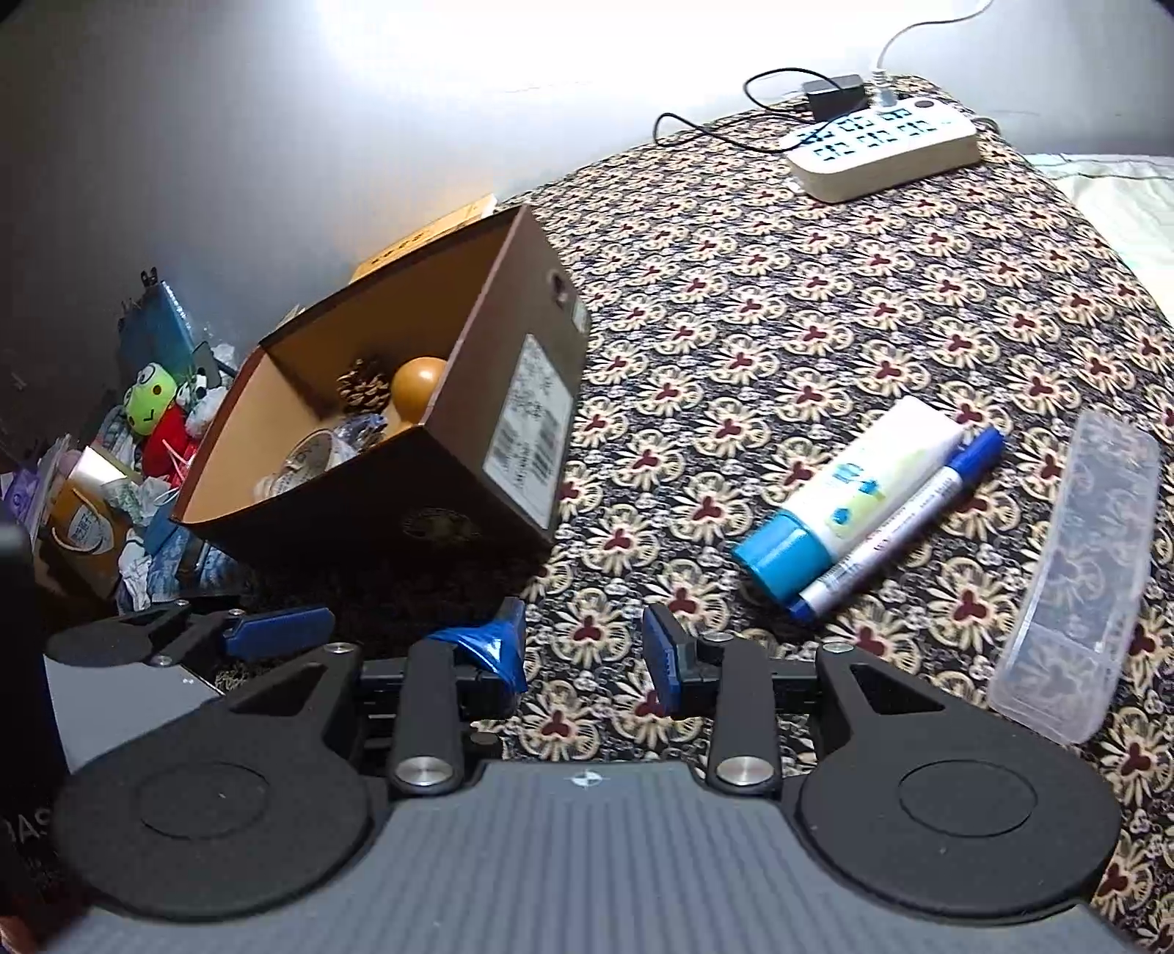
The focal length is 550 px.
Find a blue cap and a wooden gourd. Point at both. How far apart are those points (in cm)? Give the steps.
Blue cap: at (785, 557), depth ≈ 21.6 cm
Wooden gourd: at (417, 385), depth ≈ 37.1 cm
Difference across the image ≈ 22.6 cm
Depth difference = 37.1 − 21.6 = 15.5 cm
Total distance = √(difference across the image² + depth difference²) = √(22.6² + 15.5²) = 27.4 cm
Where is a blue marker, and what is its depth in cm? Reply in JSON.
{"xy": [902, 522], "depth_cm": 20.7}
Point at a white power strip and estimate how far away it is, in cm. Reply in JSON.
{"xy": [887, 151], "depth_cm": 32.0}
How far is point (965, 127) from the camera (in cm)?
29.3
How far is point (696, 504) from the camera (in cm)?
27.9
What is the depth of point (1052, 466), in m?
0.191
